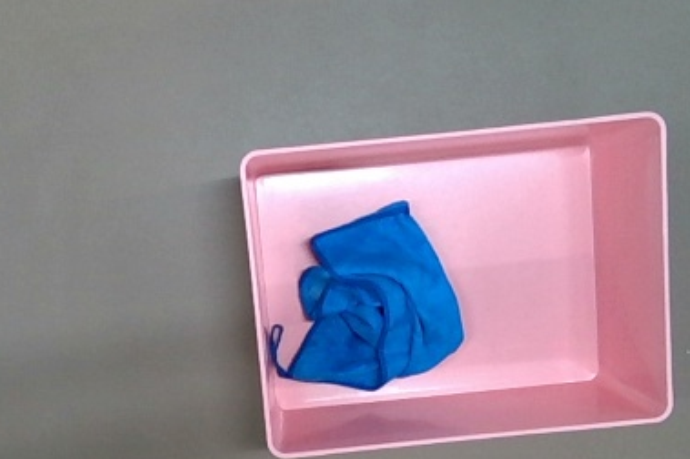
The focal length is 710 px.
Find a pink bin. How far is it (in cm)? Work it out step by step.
Location: (543, 215)
Opposite edges: (255, 306), (666, 266)
Apparent span = sqrt((666 - 255)**2 + (306 - 266)**2) = 413 px
Physical span ~ 33.5 cm
Depth = focal length * physical span / apparent span = 710 * 33.5 / 413 = 57.6 cm
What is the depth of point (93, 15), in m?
0.614
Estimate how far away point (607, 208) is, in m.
0.604
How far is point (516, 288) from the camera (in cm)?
64.1
